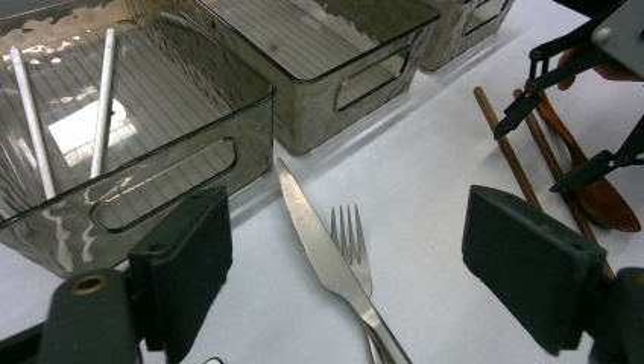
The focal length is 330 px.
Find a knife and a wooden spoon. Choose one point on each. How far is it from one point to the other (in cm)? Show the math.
Knife: at (339, 279), depth ~ 20.2 cm
Wooden spoon: at (602, 202), depth ~ 25.5 cm
Gap across the image ~ 21.3 cm
Depth gap = 25.5 - 20.2 = 5.3 cm
Straight-line distance = sqrt(gap across the image**2 + depth gap**2) = sqrt(21.3**2 + 5.3**2) = 21.9 cm
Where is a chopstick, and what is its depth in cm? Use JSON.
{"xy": [17, 56], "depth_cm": 29.7}
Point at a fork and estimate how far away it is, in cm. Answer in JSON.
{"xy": [350, 243], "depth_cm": 22.8}
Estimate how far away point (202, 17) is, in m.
0.250
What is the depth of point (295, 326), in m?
0.197
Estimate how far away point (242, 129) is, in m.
0.197
